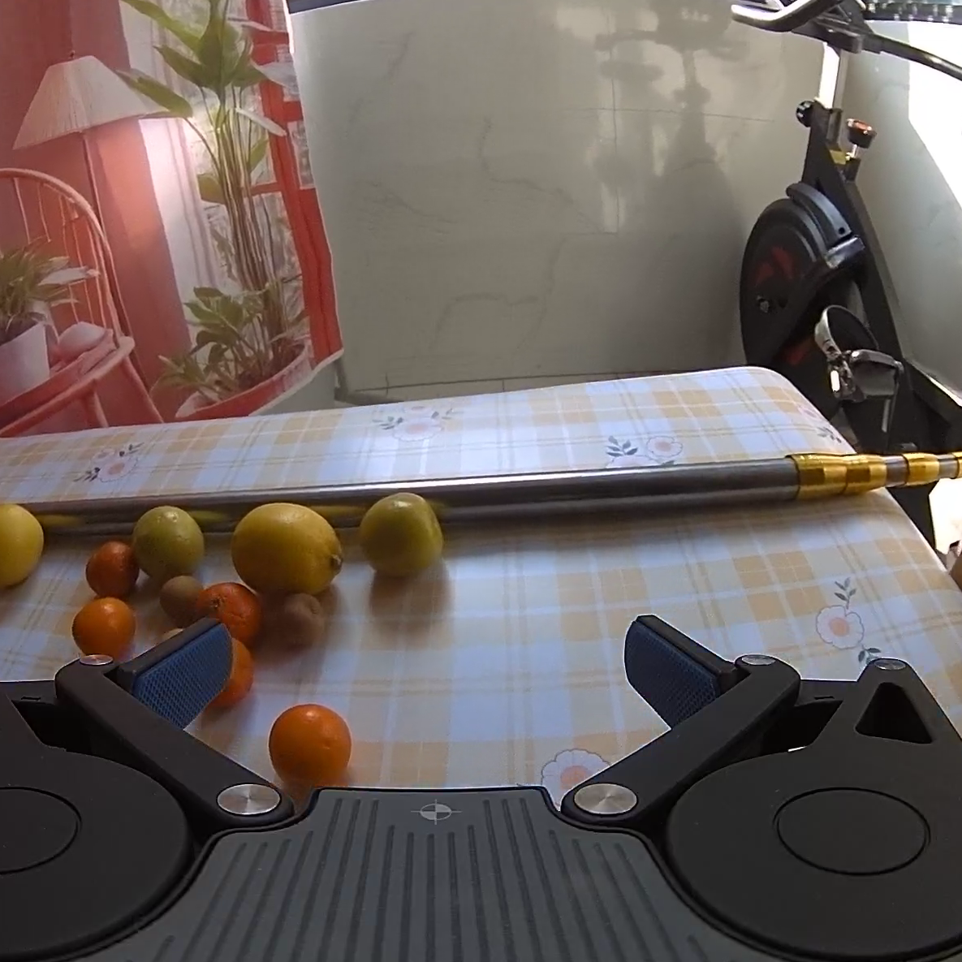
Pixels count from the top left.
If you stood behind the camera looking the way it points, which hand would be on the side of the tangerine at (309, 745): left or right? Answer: Left.
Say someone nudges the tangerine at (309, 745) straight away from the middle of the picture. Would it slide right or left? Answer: Left.
